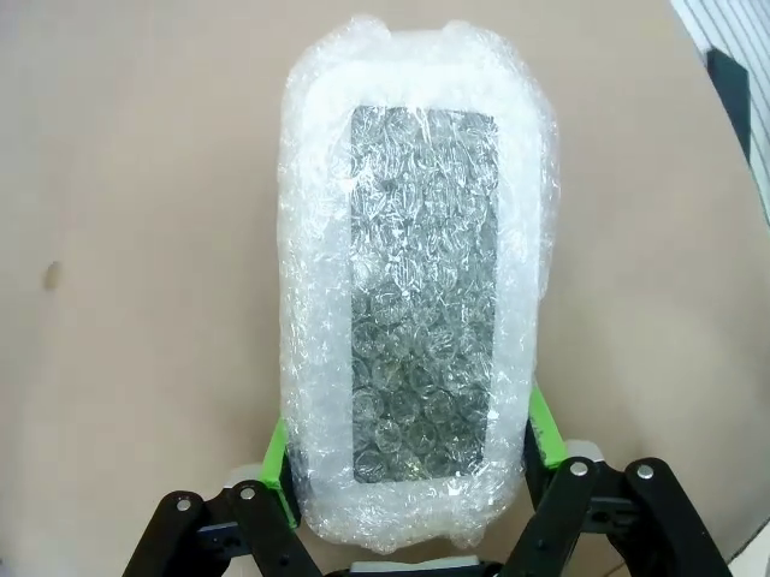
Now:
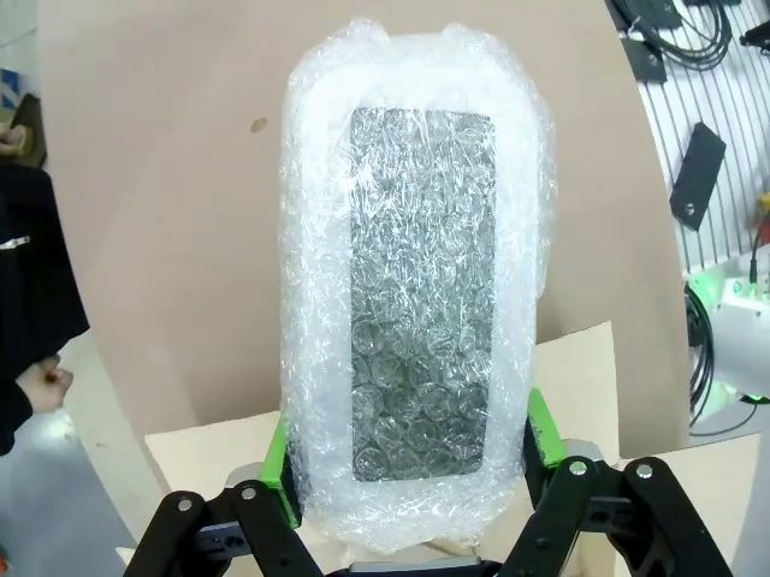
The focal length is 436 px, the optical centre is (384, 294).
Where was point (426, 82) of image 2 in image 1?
moved
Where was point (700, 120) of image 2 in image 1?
[710, 47]
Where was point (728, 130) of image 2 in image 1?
[741, 52]
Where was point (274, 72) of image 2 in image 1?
[50, 177]
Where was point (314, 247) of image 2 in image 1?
moved
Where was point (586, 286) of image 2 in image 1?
[673, 374]
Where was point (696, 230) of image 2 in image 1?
hidden
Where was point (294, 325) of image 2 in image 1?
moved
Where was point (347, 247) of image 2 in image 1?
moved
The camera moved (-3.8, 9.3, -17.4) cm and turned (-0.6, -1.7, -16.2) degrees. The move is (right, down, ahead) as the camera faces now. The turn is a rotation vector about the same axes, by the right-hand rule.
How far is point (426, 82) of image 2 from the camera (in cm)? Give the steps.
Match in image 1: it moved, so can't triangulate
Depth by eye ≈ 10.0 cm
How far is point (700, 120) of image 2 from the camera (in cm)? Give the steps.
Match in image 1: (710, 47)
Lens distortion: too large to triangulate
Depth by eye ≈ 47.6 cm
